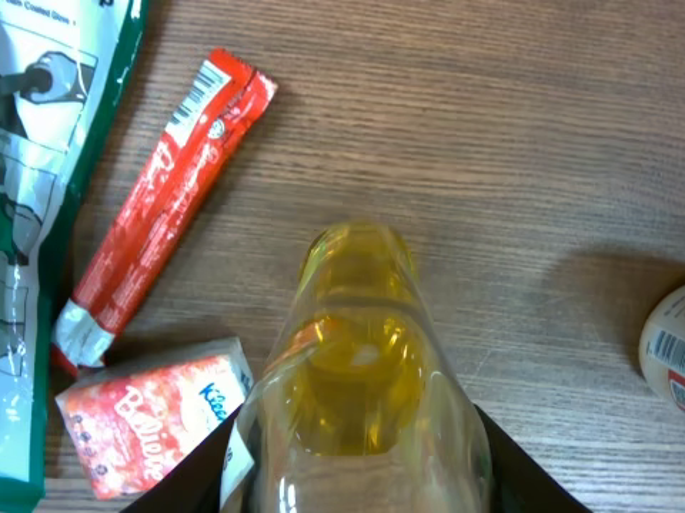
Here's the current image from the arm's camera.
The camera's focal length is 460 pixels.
The maximum extent of the packet @ <227, 100> is roughly 151 millimetres.
The packet @ <227, 100> is roughly 27 millimetres across.
